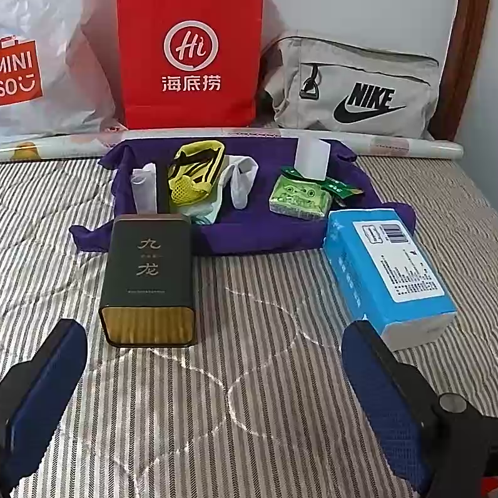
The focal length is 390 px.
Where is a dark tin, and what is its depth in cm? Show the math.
Position in the image: (147, 283)
Endpoints: (102, 284), (193, 279)
Apparent span = √((193 - 102)² + (284 - 279)²) = 91 px
Real span ≈ 7.8 cm
Distance from the camera = focal length × real span / apparent span = 390 × 7.8 / 91 = 33.4 cm
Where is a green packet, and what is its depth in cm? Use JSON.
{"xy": [299, 198], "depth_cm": 47.3}
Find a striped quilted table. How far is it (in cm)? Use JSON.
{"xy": [196, 414], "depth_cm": 29.1}
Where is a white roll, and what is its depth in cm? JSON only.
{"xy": [144, 189], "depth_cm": 48.5}
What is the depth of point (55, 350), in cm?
9.4
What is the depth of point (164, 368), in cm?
32.1
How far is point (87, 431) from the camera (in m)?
0.27
